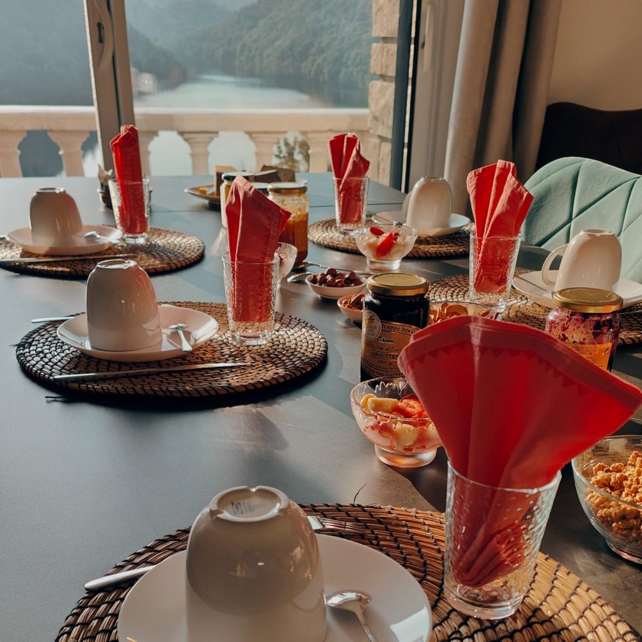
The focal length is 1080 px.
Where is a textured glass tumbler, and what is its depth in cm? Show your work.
Location: (492, 544)
Endpoints: (477, 616), (504, 488)
Size in the image = √((504 - 477)² + (616 - 488)²) = 131 px
Physical size ≈ 10.7 cm
Depth = focal length · physical size / size in the image = 1080 · 10.7 / 131 = 88.2 cm
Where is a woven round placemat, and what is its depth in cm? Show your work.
Location: (190, 384)
Endpoints: (23, 368), (323, 355)
Size in the image = √((323 - 23)² + (368 - 355)²) = 300 px
Physical size ≈ 35.5 cm
Depth = focal length · physical size / size in the image = 1080 · 35.5 / 300 = 127.8 cm
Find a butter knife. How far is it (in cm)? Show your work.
Location: (145, 371)
Endpoints: (53, 378), (249, 363)
Size in the image = √((249 - 53)² + (378 - 363)²) = 197 px
Physical size ≈ 22.5 cm
Depth = focal length · physical size / size in the image = 1080 · 22.5 / 197 = 123.4 cm
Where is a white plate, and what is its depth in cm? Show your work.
Location: (153, 353)
Endpoints: (58, 338), (217, 328)
Size in the image = √((217 - 58)² + (338 - 328)²) = 159 px
Physical size ≈ 19.7 cm
Depth = focal length · physical size / size in the image = 1080 · 19.7 / 159 = 133.8 cm
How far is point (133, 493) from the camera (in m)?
1.03
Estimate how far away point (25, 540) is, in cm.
96.7
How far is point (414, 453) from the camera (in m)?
1.07
